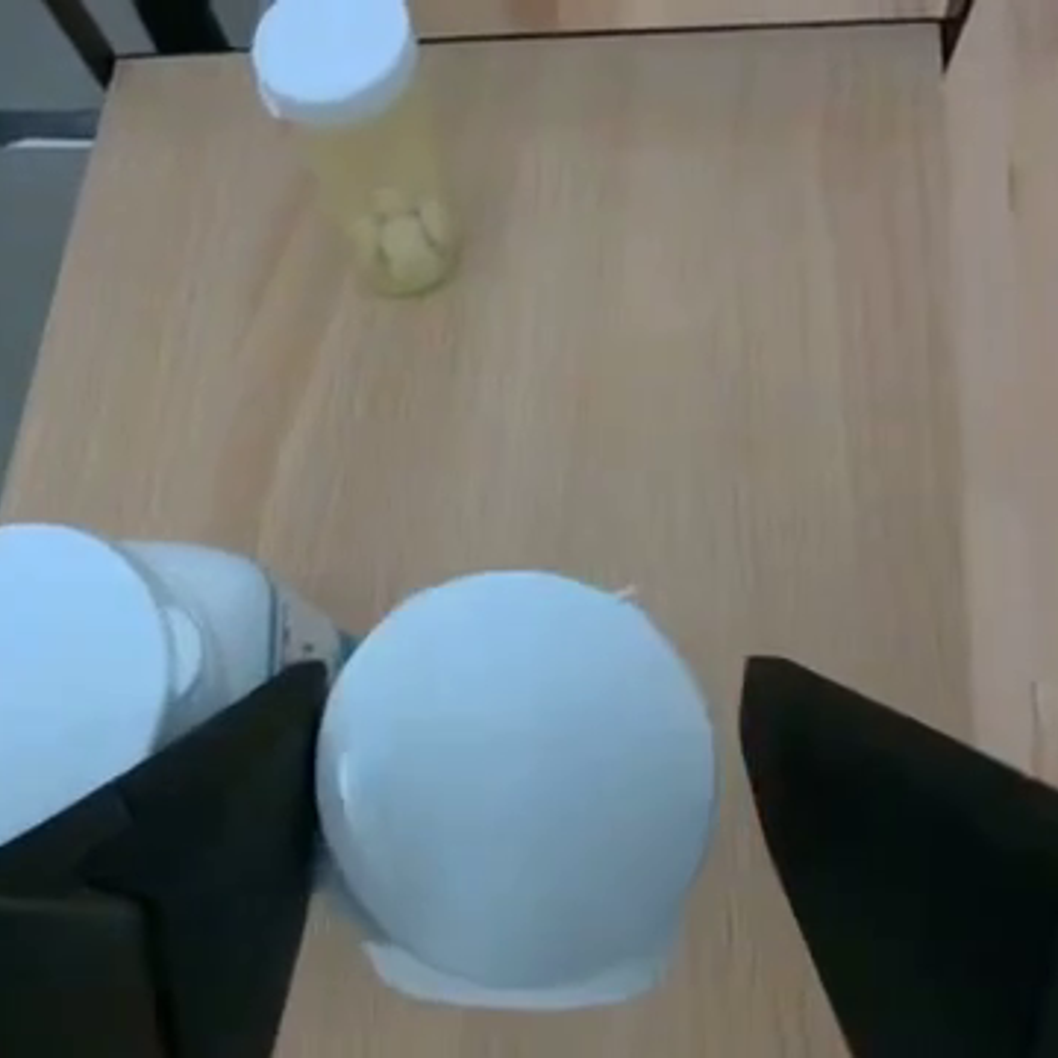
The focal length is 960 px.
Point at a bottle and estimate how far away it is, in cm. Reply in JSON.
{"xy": [336, 45], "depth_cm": 15.2}
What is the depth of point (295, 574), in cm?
19.0
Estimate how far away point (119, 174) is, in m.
0.230
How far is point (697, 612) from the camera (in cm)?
17.5
